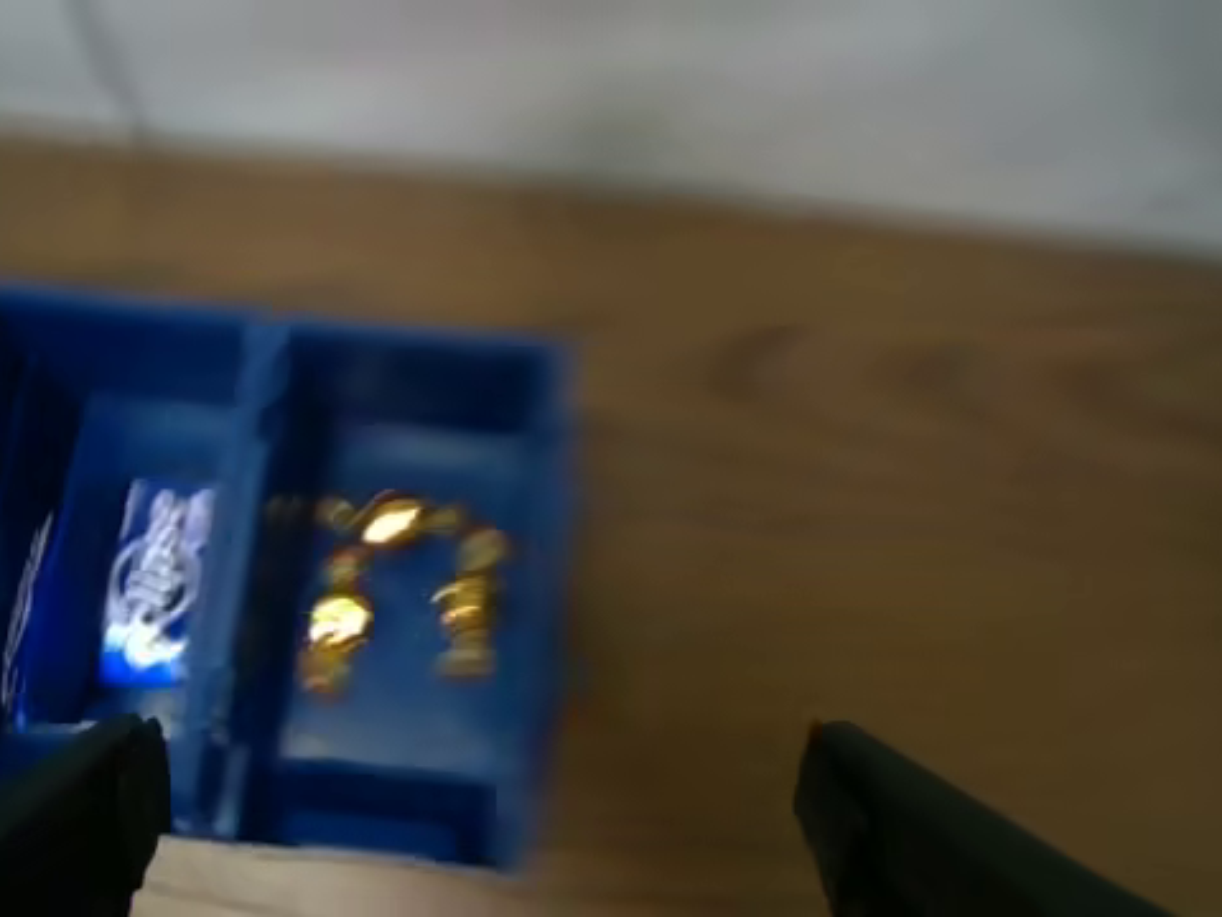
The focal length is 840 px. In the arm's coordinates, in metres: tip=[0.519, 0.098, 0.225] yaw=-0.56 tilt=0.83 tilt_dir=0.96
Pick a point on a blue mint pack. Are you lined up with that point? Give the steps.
Blue mint pack: at (154, 584)
Going straight down, the gripper lands at: (460, 746)
Offset right in the image: about -0.111 m
Offset up in the image: about 0.052 m
Image right, in the arm's axes = (cos(yaw), sin(yaw)) = (cos(-0.56), sin(-0.56)) = (0.847, -0.531)
Image up, in the arm's axes = (-sin(yaw), cos(yaw)) = (0.531, 0.847)
Move = offset right * image right + offset up * image up = -0.111 * (0.847, -0.531) + 0.052 * (0.531, 0.847) = (-0.066, 0.103) m
New position = tip + move = (0.519, 0.098) + (-0.066, 0.103) = (0.453, 0.201) m
Distance to move = sqrt((-0.066)^2 + 0.103^2) = 0.122 m
Lined up (within 0.02 m)? 0.122 >= 0.02, so no
